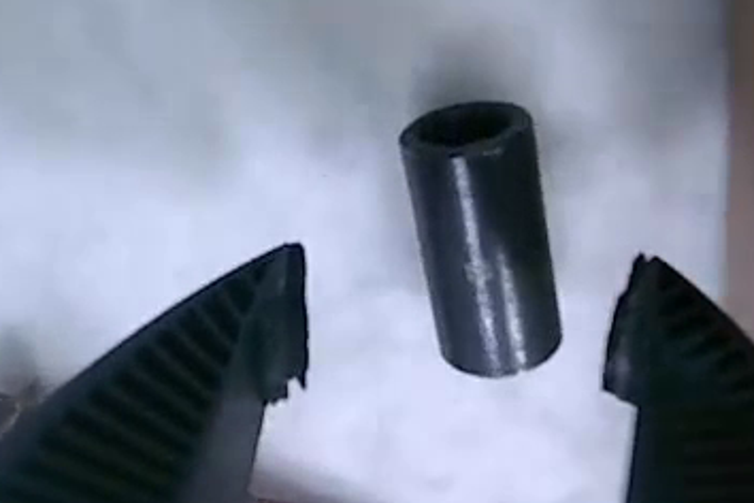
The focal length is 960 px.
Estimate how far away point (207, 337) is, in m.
0.106
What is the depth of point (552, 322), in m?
0.130
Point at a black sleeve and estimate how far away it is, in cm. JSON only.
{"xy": [476, 237], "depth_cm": 12.2}
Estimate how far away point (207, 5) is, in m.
0.127
